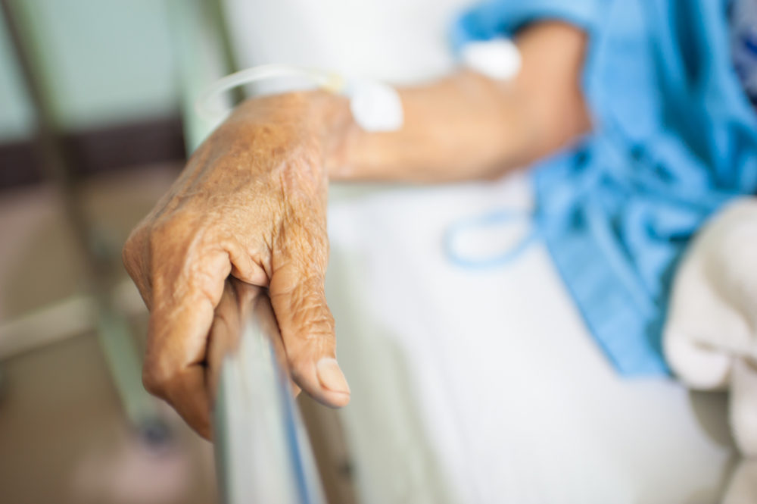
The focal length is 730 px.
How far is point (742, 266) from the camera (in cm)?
37.8
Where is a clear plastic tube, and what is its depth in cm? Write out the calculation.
Pixel: (258, 76)
Edges: (197, 98), (340, 76)
Apparent span = √((340 − 197)² + (98 − 76)²) = 145 px
True span ≈ 8.0 cm
Depth = focal length × true span ÷ apparent span = 730 × 8.0 ÷ 145 = 40.3 cm
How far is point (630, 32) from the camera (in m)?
0.549
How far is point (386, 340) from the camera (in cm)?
41.9
